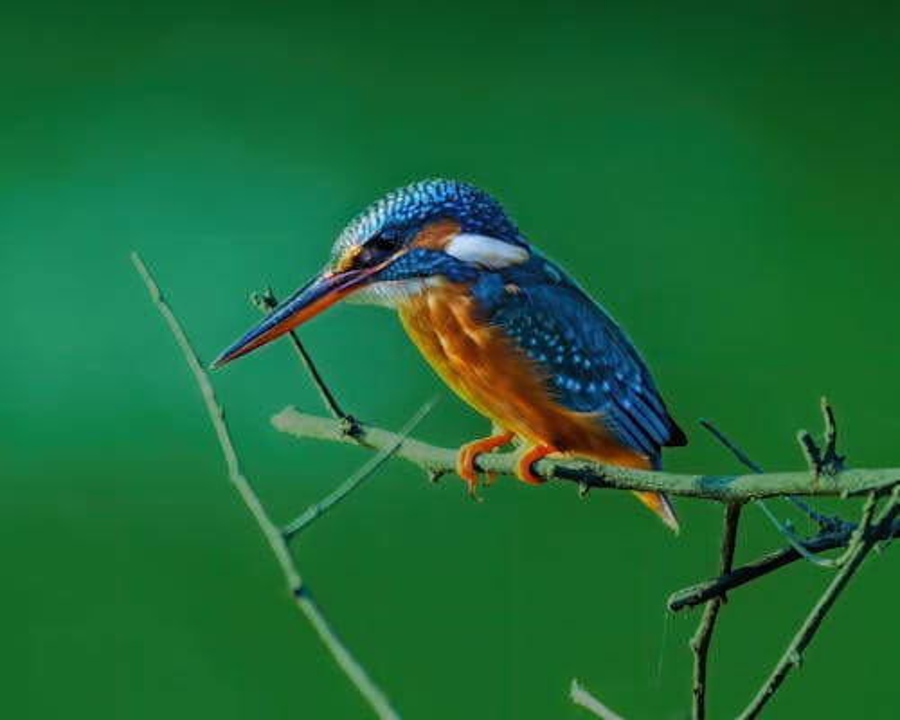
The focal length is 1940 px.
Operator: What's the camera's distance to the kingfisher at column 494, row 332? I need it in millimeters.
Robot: 453 millimeters.
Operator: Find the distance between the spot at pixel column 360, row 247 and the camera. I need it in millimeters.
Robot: 426 millimeters.
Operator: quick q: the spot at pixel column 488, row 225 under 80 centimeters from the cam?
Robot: Yep.
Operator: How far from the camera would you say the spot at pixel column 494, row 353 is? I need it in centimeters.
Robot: 45.2 centimeters.
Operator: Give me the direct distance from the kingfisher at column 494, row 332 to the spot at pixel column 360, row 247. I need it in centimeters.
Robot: 4.4 centimeters.
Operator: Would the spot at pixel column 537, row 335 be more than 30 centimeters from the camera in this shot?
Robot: Yep.
